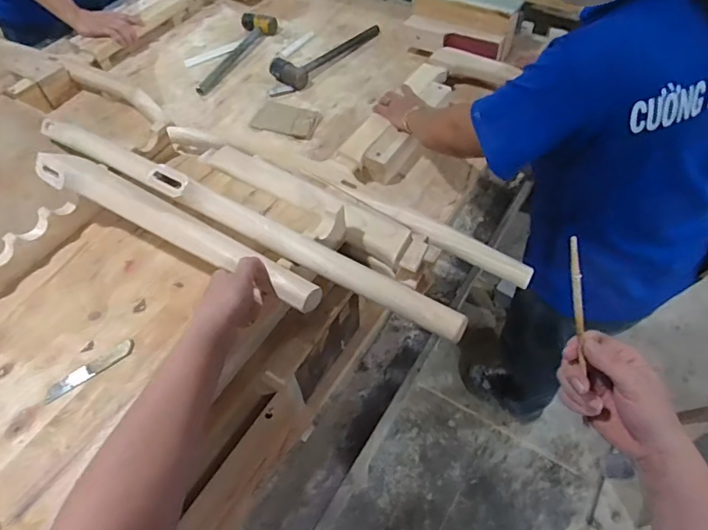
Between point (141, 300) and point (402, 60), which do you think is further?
point (402, 60)

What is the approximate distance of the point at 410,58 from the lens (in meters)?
1.17

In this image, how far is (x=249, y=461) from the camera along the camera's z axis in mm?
619

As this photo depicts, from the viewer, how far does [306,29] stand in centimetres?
128.6

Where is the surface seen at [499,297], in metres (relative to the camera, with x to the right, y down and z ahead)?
(0.493, 0.109, 1.599)

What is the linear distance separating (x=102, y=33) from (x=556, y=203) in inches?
45.10

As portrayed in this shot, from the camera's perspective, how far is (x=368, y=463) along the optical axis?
1323mm

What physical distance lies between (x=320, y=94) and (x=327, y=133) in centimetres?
15.1

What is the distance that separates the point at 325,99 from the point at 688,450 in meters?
0.95

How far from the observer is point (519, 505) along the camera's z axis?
1.28 m

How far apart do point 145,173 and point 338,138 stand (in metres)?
0.49

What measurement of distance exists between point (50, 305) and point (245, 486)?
1.111 ft

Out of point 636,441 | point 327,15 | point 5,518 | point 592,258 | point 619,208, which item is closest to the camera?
point 636,441

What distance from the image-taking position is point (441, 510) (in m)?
1.31

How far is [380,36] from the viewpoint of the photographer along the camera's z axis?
1231mm

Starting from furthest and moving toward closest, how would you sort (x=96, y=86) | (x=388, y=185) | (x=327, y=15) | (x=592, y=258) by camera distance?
(x=327, y=15) > (x=96, y=86) > (x=388, y=185) > (x=592, y=258)

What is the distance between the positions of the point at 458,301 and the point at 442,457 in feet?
1.62

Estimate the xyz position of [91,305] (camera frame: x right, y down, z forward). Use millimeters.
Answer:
(-331, 51, 598)

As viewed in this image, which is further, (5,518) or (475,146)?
(475,146)

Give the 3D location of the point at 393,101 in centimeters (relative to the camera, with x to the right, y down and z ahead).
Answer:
(7.9, -32.8, 94.7)

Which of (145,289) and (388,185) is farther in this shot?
(388,185)

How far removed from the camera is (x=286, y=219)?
0.69 m

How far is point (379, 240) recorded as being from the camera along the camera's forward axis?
644 mm
